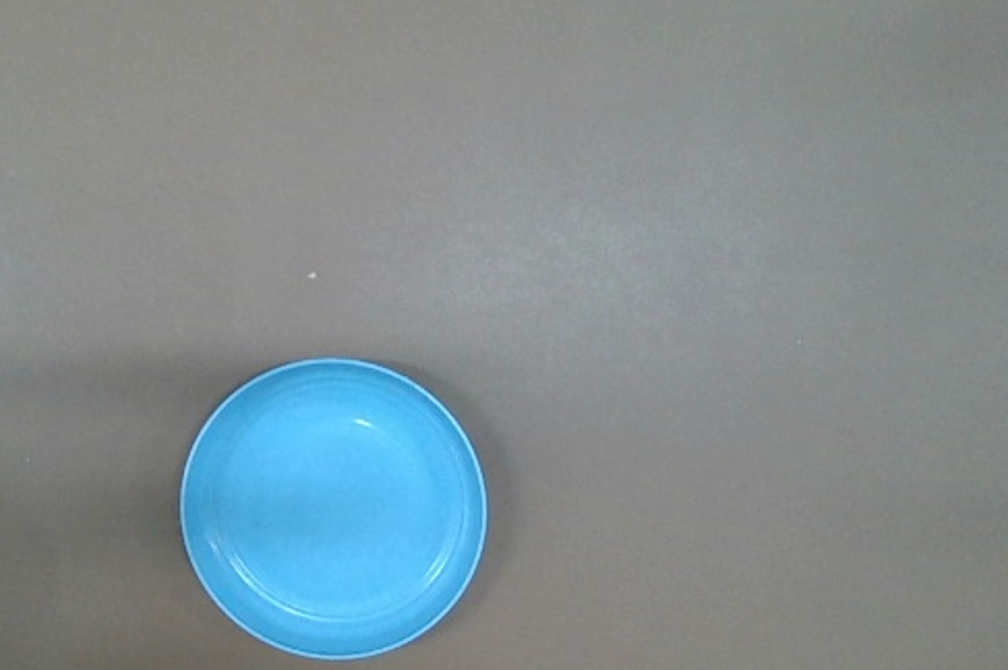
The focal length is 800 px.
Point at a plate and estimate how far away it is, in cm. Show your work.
Position in the image: (334, 507)
Edges: (181, 508), (485, 508)
Size in the image = 485 - 181 = 304 px
Actual size ≈ 19.7 cm
Depth = focal length · actual size / size in the image = 800 · 19.7 / 304 = 51.8 cm
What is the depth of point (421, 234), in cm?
51.7
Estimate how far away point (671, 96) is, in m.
0.50
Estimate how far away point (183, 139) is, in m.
0.52
